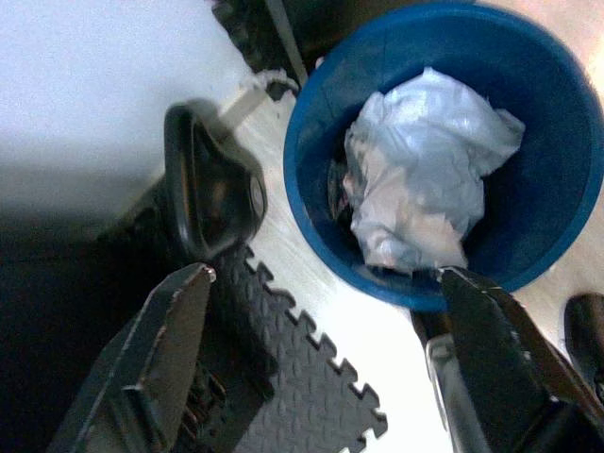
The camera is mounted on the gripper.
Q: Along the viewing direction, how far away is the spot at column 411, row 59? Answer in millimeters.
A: 482 mm.
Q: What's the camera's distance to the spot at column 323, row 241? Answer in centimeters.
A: 43.0 cm.
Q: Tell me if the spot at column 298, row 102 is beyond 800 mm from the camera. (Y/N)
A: N.
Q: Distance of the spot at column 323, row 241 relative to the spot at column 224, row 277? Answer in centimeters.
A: 28.4 cm.
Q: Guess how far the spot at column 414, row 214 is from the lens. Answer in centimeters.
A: 49.5 cm.
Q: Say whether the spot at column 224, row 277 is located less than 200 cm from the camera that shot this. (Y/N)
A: Y.
